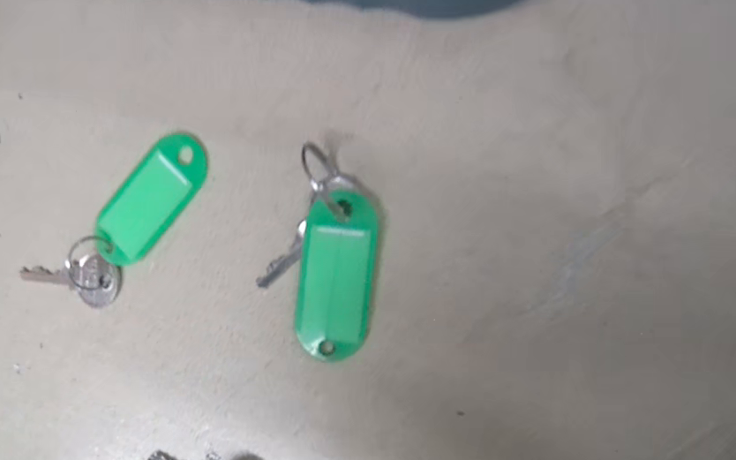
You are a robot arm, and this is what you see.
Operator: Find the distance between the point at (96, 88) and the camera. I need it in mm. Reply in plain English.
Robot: Around 208 mm.
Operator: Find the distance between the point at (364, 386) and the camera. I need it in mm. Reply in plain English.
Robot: I'd estimate 182 mm.
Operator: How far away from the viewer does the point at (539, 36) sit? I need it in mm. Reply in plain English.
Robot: I'd estimate 191 mm.
